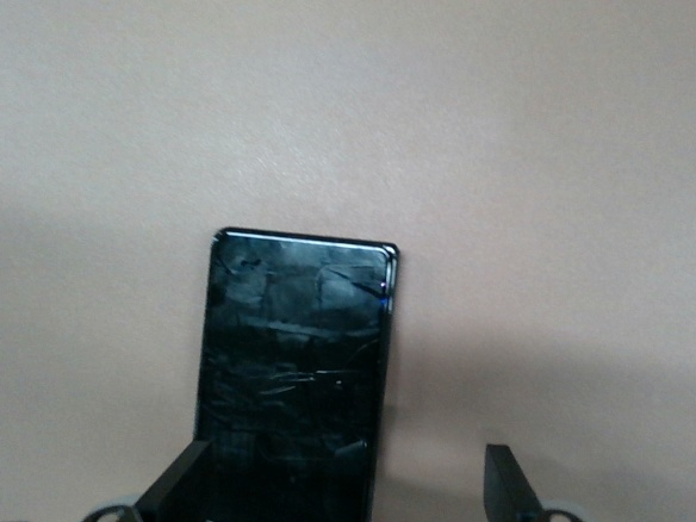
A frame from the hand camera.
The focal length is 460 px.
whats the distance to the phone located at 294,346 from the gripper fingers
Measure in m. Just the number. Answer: 0.048
